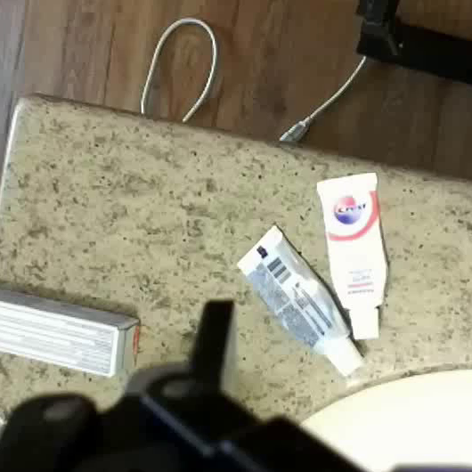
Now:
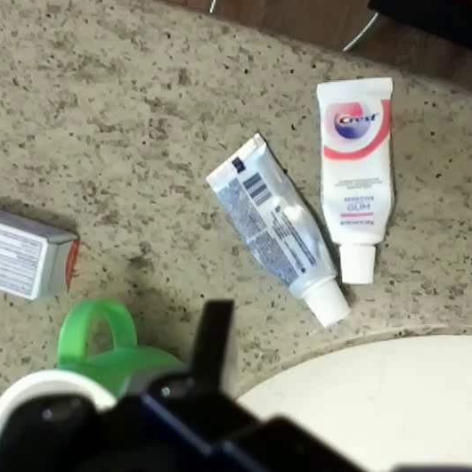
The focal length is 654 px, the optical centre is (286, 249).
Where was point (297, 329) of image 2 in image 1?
[324, 378]
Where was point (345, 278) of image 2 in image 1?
[357, 335]
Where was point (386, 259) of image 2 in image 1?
[387, 316]
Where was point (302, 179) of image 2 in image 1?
[313, 258]
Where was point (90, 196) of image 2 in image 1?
[145, 286]
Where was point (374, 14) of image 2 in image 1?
[362, 58]
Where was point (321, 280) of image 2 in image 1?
[338, 338]
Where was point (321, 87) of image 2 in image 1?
[320, 185]
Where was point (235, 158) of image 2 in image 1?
[258, 247]
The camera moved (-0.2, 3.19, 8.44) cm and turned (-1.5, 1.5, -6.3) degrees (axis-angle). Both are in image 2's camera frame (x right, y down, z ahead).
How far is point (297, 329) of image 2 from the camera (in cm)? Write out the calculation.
Match in image 1: (324, 378)
Lens distortion: small
With the camera's turn undone = (324, 378) rotated by (1.5, -1.5, 6.3) degrees = (293, 363)
Disparity in y = 363 − 329 = 34 px
Pixels from centre = 363 − 249 = 114 px
Depth = (focal length × move down − pixels from centre × move ahead) ÷ disparity = (654 × 3.19 − 114 × 8.44) ÷ 34 = (2086.26 − 962.16) ÷ 34 = 1124.1 ÷ 34 = 33.1 cm
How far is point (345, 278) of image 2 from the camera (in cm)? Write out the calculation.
Match in image 1: (357, 335)
Lens distortion: small
With the camera's turn undone = (357, 335) rotated by (1.5, -1.5, 6.3) degrees = (331, 324)
Disparity in y = 324 − 278 = 46 px
Pixels from centre = 324 − 249 = 75 px
Depth = (focal length × move down − pixels from centre × move ahead) ÷ disparity = (654 × 3.19 − 75 × 8.44) ÷ 46 = (2086.26 − 633) ÷ 46 = 1453.26 ÷ 46 = 31.6 cm
